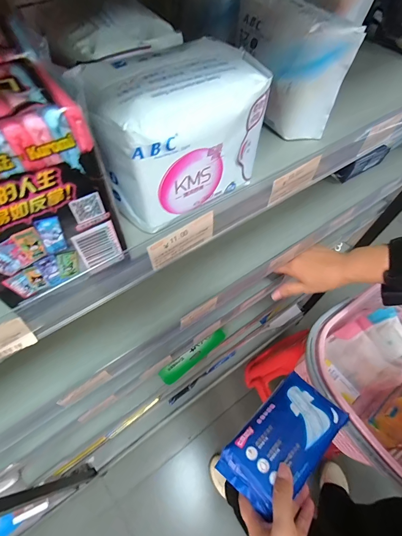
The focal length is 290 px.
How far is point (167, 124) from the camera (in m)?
0.159
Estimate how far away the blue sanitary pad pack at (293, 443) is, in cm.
35.9
